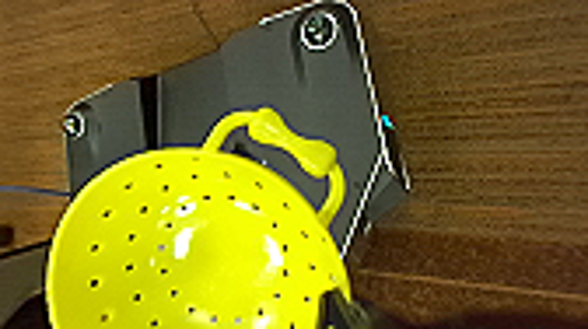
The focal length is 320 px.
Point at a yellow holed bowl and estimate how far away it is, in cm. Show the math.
Location: (194, 246)
Edge pixels: (61, 229), (323, 229)
Apparent span = 323 − 61 = 262 px
Actual span ≈ 12.4 cm
Depth = focal length × actual span / apparent span = 320 × 12.4 / 262 = 15.1 cm
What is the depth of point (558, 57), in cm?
59.2
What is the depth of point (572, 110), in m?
0.643
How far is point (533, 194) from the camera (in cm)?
63.5
